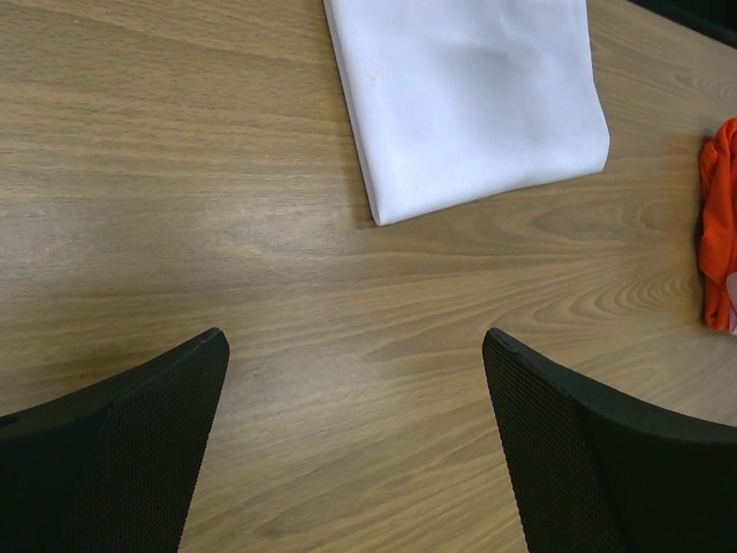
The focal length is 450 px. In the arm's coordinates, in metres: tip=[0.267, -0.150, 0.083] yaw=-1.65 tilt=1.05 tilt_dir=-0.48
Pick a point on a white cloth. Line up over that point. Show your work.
White cloth: pixel (472, 97)
Where the gripper would land: (271, 329)
Gap right in the picture ≈ 0.108 m
Gap up in the picture ≈ 0.129 m
Picture right, in the arm's axes = (cos(yaw), sin(yaw)) = (cos(-1.65), sin(-1.65)) = (-0.079, -0.997)
Picture up, in the arm's axes = (-sin(yaw), cos(yaw)) = (0.997, -0.079)
Move = gap right · picture right + gap up · picture up = 0.108 · (-0.079, -0.997) + 0.129 · (0.997, -0.079) = (0.120, -0.118) m
Goal = tip + move = (0.267, -0.150) + (0.120, -0.118) = (0.387, -0.268) m
Distance to move = √(0.120² + (-0.118)²) = 0.168 m
Lined up already (within 0.02 m)? 0.168 ≥ 0.02, so no
